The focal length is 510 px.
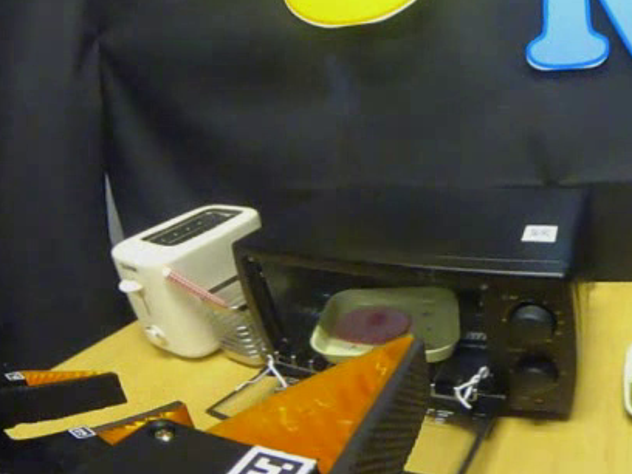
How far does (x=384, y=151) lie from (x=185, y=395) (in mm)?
473

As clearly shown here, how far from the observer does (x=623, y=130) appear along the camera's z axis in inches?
19.85

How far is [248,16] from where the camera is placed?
0.76m

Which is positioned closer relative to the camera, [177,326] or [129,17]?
[177,326]

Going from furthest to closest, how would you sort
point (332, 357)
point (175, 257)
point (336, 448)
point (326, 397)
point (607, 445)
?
point (175, 257)
point (332, 357)
point (607, 445)
point (326, 397)
point (336, 448)

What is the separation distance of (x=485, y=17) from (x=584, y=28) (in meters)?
0.13

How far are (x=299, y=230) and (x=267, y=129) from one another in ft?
1.08

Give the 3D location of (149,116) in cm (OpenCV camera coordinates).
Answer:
(-37.2, -25.1, 99.5)

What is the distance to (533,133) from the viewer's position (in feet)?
1.87

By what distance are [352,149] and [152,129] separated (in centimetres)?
50.9

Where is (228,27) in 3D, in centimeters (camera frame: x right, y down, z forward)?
(-18.0, -38.5, 79.4)

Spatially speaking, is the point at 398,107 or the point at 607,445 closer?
the point at 607,445

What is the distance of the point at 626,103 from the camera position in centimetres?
48.8

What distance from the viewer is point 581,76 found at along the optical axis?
0.51m

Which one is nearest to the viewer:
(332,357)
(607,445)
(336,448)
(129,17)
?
(336,448)

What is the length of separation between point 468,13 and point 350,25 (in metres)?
0.18

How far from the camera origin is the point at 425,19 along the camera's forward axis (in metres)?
0.59

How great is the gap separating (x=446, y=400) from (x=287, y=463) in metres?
0.36

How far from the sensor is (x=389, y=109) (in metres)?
0.67

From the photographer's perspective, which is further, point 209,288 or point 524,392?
point 209,288

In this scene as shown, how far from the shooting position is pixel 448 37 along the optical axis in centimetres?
58.6

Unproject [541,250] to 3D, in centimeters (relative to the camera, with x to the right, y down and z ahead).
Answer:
(18.6, 1.6, 38.6)

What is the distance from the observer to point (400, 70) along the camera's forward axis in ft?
2.11
